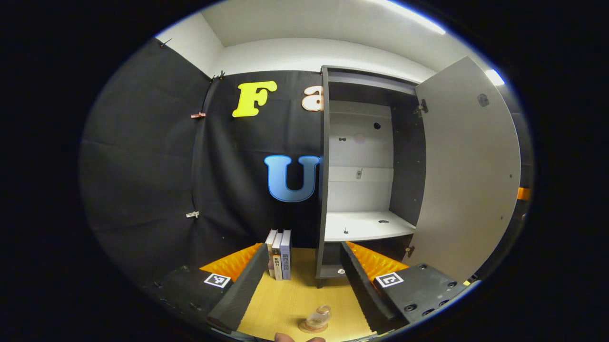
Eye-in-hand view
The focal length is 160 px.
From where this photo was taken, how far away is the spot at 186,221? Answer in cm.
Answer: 67.6 cm
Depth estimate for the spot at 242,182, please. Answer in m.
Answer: 0.850 m
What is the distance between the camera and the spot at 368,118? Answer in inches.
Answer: 26.1 in
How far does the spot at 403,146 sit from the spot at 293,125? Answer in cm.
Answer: 60.2 cm
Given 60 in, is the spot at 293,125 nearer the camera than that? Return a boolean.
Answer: True
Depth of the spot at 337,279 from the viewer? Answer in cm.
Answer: 54.5 cm
